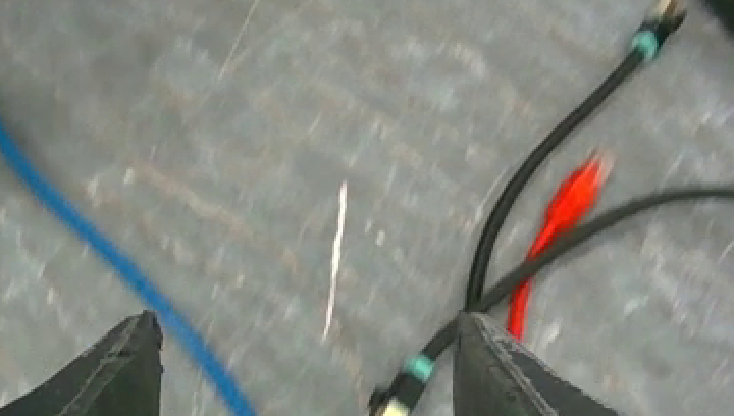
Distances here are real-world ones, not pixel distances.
> How far apart, point to point, are the spot at (3, 182) and the spot at (333, 298)?
13.7 cm.
> distance from camera to the spot at (304, 235)?
35.1 cm.
> Find the distance between the spot at (333, 298) and the camera.
34.0 cm.
